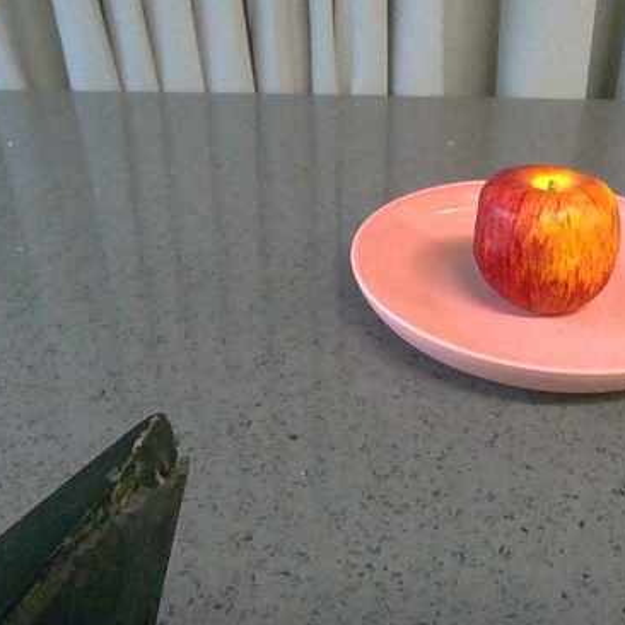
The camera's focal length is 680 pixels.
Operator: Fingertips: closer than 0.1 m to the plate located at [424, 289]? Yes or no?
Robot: No.
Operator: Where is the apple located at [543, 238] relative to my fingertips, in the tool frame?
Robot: Right: 0.058 m, down: 0.062 m and forward: 0.185 m.
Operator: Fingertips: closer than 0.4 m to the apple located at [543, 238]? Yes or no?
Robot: Yes.
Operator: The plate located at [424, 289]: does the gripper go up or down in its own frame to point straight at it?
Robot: Down.
